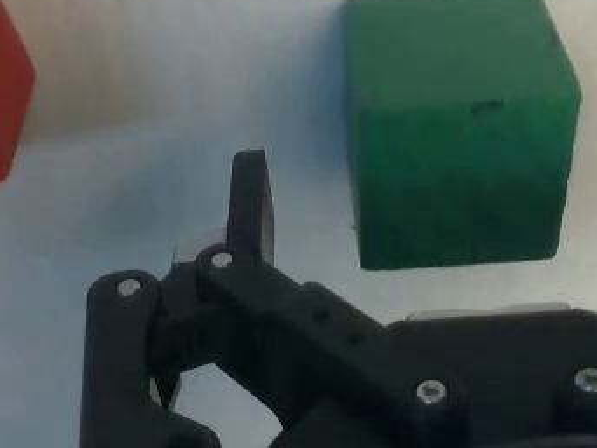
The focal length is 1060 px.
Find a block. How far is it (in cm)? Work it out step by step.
Pixel: (458, 124)
Endpoints: (348, 134), (577, 119)
Apparent span = √((577 - 348)² + (134 - 119)²) = 229 px
Real span ≈ 5.0 cm
Distance from the camera = focal length · real span / apparent span = 1060 · 5.0 / 229 = 23.1 cm
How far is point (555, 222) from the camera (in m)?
0.253
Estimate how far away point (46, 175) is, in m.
0.300
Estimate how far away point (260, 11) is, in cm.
26.7
